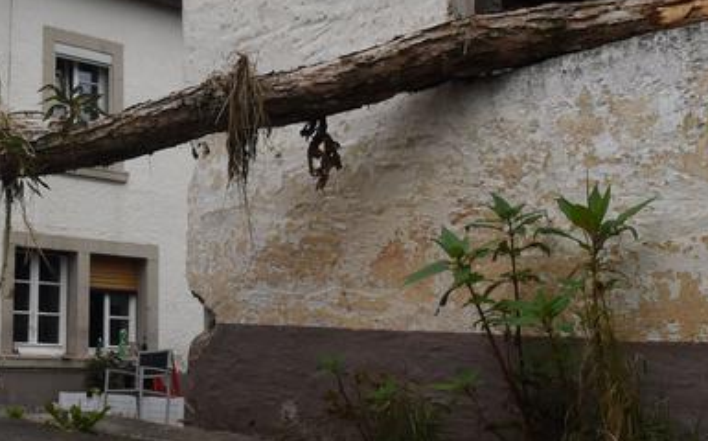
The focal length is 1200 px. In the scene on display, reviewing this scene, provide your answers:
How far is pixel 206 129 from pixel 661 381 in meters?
2.29

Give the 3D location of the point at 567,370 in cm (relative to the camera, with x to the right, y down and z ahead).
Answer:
(78, 55, 471)

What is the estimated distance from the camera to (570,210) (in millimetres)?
4521

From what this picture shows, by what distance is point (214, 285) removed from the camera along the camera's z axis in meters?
6.27

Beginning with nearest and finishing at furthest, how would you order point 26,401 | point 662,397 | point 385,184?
1. point 662,397
2. point 385,184
3. point 26,401

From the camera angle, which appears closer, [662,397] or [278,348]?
[662,397]

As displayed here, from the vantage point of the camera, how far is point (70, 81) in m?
15.6

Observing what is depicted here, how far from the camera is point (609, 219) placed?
480cm

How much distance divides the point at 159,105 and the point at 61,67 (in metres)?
10.2

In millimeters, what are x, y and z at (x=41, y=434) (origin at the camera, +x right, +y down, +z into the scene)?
(-1569, 1080, 5979)

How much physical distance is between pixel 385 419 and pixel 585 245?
4.24 ft

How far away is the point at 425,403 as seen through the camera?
5266mm

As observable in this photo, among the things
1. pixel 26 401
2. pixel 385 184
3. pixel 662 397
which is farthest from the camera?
pixel 26 401

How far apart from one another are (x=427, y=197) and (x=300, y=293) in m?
0.87

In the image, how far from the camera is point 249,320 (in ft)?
20.0

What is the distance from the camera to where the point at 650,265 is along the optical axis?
470cm

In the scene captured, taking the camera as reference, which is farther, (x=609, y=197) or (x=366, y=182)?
(x=366, y=182)

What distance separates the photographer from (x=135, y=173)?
15860 mm

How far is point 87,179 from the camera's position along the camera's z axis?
1531 cm

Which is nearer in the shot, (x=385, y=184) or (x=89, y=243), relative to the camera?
(x=385, y=184)

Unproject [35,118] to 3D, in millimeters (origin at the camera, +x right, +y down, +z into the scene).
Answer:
(-1730, -550, 6365)

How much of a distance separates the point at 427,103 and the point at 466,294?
878 mm

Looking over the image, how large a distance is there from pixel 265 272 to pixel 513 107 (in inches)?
62.8
